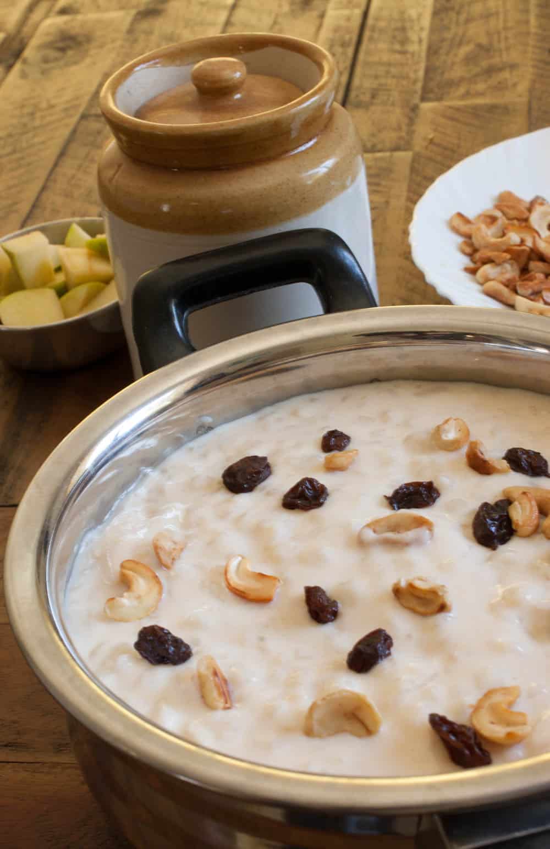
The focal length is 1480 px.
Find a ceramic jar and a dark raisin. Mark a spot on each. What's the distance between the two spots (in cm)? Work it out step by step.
Ceramic jar: pixel (228, 165), depth ≈ 58.0 cm
Dark raisin: pixel (460, 742), depth ≈ 43.2 cm
Difference in the image plane ≈ 20.8 cm
Depth difference = 58.0 - 43.2 = 14.8 cm
Straight-line distance = √(difference in the image plane² + depth difference²) = √(20.8² + 14.8²) = 25.5 cm
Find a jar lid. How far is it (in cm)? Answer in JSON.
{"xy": [218, 95], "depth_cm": 59.4}
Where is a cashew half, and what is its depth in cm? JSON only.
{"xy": [342, 716], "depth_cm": 44.1}
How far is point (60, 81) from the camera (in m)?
0.981
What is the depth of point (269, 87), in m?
0.613
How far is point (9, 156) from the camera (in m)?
0.888
